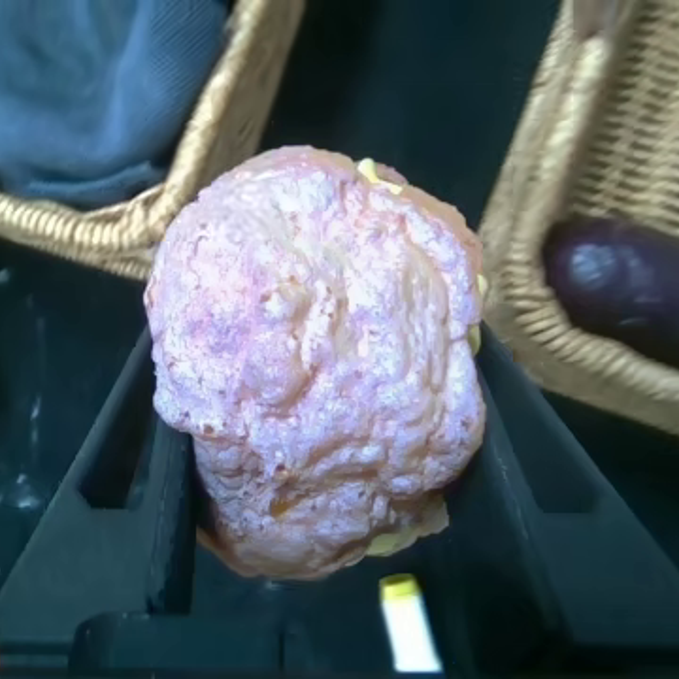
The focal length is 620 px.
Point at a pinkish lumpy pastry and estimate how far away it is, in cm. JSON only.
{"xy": [315, 298], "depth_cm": 7.9}
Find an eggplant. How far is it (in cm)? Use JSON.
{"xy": [655, 293], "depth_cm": 17.6}
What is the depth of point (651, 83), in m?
0.223
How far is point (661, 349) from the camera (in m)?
0.177
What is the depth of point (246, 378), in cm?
7.9
